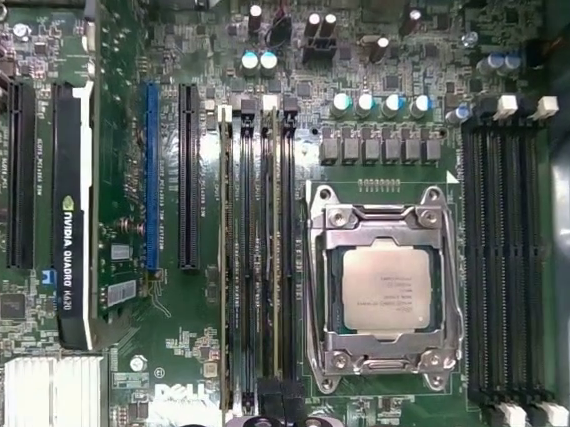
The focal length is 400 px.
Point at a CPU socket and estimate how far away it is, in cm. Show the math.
Position in the image: (382, 312)
Opposite edges: (381, 205), (384, 373)
Size in pixels = sqrt((384 - 381)**2 + (373 - 205)**2) = 168 px
True size ~ 8.3 cm
Depth = focal length * true size / size in pixels = 400 * 8.3 / 168 = 19.8 cm
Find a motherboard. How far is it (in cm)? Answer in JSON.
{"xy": [204, 199], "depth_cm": 19.7}
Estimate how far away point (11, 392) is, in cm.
18.0
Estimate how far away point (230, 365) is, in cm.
19.4
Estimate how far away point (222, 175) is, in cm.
18.0
